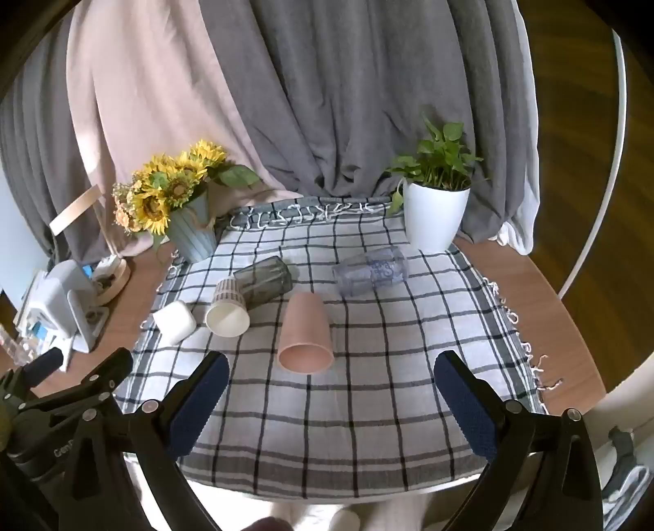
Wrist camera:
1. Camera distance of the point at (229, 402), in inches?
It's about 12.5 inches away.
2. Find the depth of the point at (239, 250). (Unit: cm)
Depth: 58.8 centimeters.
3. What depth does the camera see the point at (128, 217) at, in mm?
Around 364 millimeters.
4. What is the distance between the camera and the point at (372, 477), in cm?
Estimated at 23.1 centimeters.
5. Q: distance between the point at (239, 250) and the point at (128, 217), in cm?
Straight line: 28.8 centimeters.
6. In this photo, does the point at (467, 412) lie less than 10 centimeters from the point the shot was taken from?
Yes
